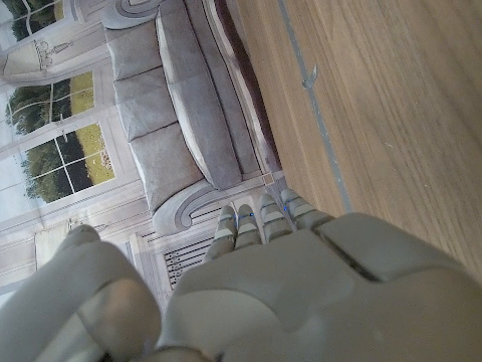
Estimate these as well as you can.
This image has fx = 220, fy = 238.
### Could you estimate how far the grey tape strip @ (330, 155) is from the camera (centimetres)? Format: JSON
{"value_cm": 29.6}

